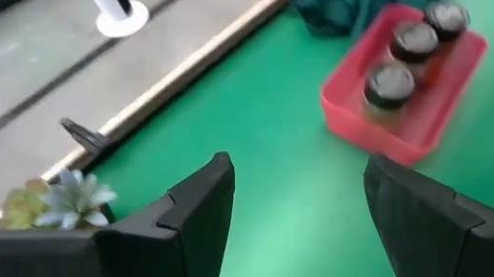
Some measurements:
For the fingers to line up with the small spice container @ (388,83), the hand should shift 100 mm to the right.
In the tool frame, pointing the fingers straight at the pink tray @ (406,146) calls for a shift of 121 mm to the right and 75 mm down.
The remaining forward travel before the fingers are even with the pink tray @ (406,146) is 174 mm.
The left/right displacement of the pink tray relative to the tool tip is 121 mm to the right.
